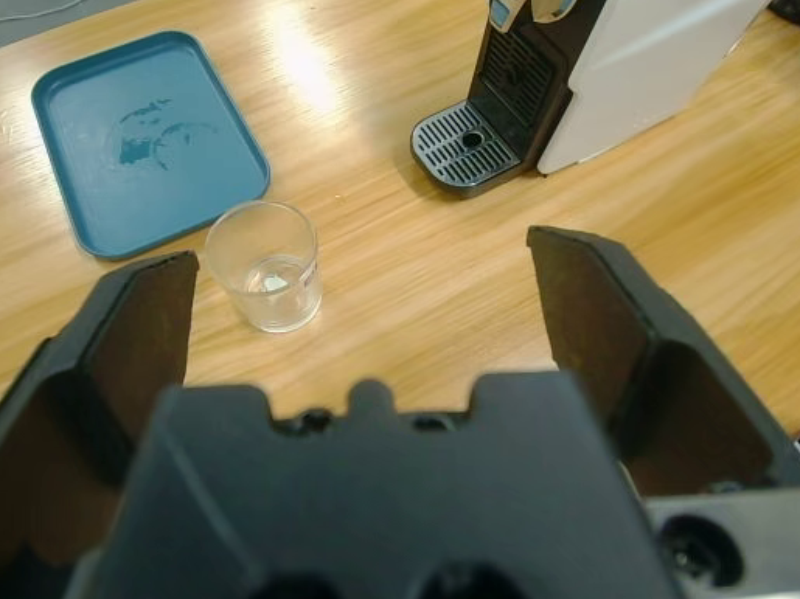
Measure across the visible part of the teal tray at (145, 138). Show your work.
True size ~ 17.4 cm
Edges: (56, 178), (234, 104)
Apparent size = sqrt((234 - 56)**2 + (178 - 104)**2) = 193 px
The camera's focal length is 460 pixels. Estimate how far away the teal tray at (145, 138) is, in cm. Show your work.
Distance from the camera = focal length * true size / apparent size = 460 * 17.4 / 193 = 41.5 cm
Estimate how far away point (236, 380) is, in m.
0.345
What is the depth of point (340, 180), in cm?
42.0
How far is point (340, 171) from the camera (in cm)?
42.4
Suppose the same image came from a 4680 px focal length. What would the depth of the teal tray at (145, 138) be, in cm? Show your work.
Distance from the camera = focal length * true size / apparent size = 4680 * 17.4 / 193 = 421.9 cm
